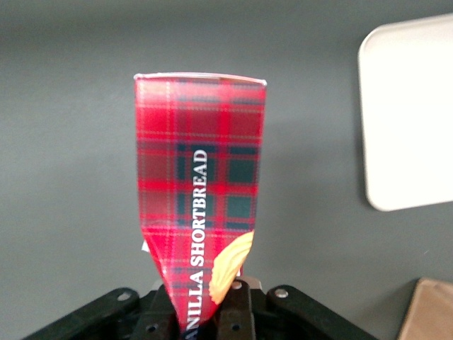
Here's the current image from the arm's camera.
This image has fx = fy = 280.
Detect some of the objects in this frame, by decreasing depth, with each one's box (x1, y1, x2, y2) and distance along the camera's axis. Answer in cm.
brown cardboard box: [398, 278, 453, 340]; 43.3 cm
white tray: [359, 14, 453, 211]; 39.2 cm

